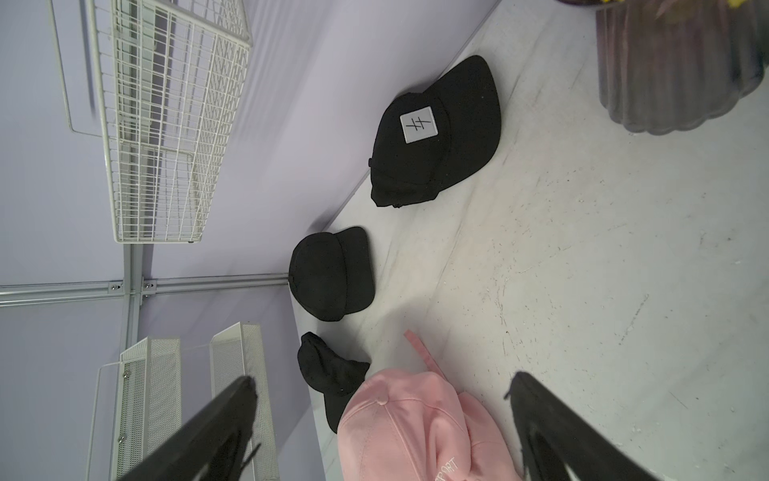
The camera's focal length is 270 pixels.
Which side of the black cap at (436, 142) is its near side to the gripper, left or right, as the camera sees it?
left

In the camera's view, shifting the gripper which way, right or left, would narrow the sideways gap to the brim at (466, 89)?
right

